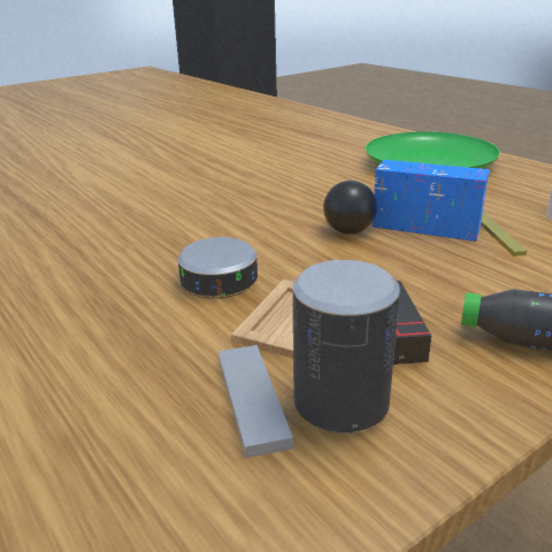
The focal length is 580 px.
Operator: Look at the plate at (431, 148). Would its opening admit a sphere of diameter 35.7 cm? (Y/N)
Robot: N
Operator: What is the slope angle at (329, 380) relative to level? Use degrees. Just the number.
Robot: 90
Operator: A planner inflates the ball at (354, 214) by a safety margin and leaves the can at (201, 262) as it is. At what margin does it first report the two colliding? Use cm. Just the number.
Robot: 12.2
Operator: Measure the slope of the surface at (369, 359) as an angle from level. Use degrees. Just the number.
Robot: 90
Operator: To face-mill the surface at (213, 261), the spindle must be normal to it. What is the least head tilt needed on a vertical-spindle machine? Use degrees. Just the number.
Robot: 0
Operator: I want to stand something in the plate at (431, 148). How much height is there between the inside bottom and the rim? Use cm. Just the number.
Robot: 2.4
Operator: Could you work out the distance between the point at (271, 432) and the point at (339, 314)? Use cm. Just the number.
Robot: 10.6
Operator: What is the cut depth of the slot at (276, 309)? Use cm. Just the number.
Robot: 0.5
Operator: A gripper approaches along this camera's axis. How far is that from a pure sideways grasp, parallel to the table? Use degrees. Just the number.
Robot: 29
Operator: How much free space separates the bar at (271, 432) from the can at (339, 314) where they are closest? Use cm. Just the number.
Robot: 1.2
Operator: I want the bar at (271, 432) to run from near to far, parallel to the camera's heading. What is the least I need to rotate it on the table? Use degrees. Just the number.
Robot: 13
